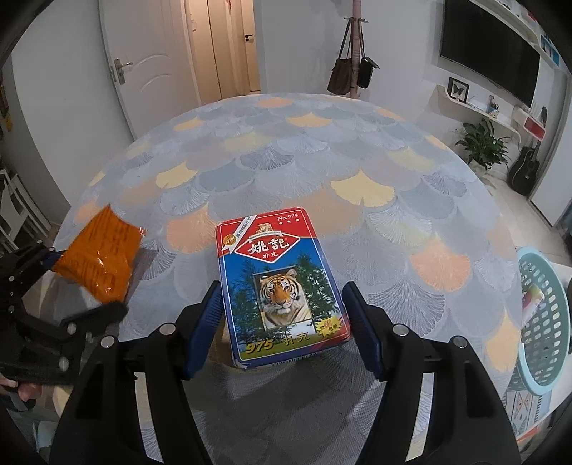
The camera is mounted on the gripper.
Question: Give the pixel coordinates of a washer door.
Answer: I don't see the washer door anywhere in the frame.

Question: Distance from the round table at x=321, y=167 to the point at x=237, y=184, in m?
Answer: approx 0.080 meters

